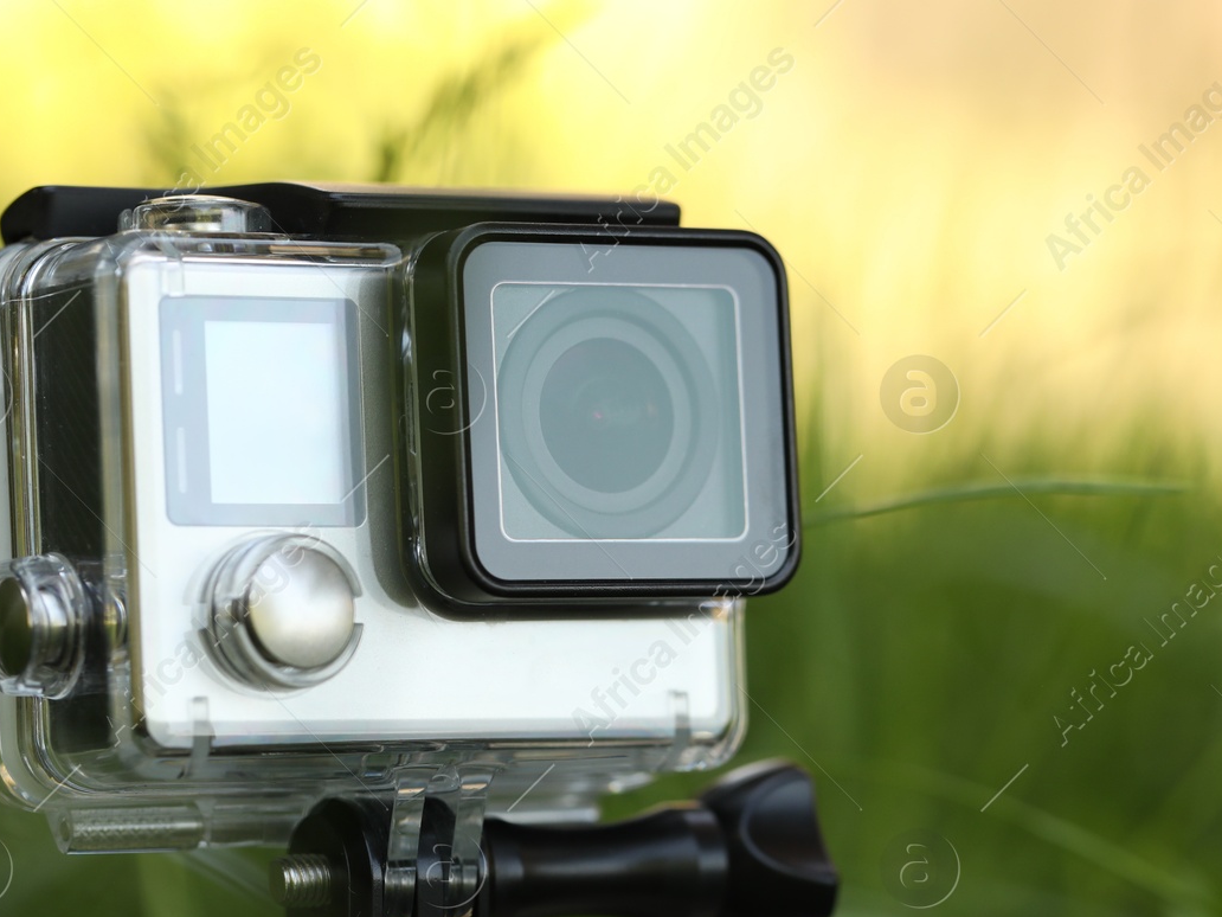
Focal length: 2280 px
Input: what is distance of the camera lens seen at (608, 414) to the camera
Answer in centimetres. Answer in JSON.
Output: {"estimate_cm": 20.7}
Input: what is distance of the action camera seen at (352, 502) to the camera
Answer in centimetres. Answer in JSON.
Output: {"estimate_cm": 20.2}
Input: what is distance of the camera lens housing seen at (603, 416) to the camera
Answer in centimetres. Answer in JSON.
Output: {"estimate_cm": 20.7}
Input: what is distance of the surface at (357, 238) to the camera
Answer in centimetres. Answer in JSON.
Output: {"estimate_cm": 20.8}
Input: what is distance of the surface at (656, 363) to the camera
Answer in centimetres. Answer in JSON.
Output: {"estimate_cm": 20.9}
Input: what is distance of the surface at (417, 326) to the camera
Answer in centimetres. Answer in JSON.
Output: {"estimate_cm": 19.9}
